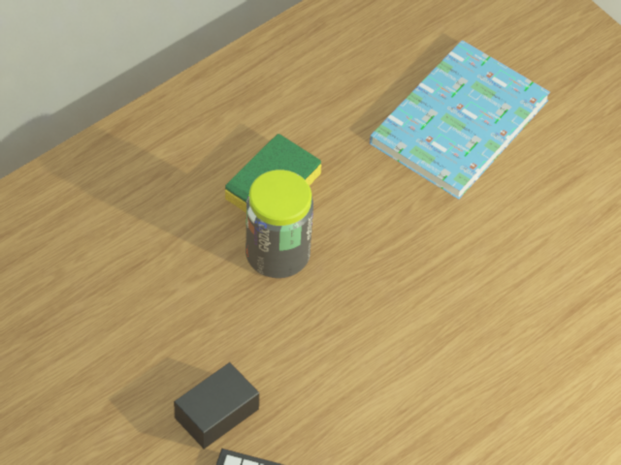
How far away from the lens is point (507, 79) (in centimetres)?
250.4

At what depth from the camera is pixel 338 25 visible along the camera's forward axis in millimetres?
2568

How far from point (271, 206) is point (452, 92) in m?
0.355

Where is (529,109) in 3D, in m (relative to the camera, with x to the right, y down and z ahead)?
(0.270, -0.152, 2.478)

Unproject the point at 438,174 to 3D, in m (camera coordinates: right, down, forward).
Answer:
(0.154, -0.070, 2.416)

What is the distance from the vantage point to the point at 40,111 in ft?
8.147

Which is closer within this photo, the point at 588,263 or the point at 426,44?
the point at 588,263

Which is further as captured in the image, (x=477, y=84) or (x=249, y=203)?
(x=477, y=84)

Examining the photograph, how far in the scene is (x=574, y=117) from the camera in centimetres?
249.6

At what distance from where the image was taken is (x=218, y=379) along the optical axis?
2.217 meters

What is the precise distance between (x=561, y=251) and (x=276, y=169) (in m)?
0.353

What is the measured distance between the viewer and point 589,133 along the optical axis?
248.3 cm

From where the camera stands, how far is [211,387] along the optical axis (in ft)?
7.252

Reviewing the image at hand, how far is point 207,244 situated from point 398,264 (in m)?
0.227

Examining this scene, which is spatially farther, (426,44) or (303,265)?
(426,44)

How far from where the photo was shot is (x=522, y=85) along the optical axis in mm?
2500

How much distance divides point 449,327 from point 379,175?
22.9 centimetres

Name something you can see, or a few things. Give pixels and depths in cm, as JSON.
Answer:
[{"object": "jar", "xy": [278, 224], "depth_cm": 225.1}]
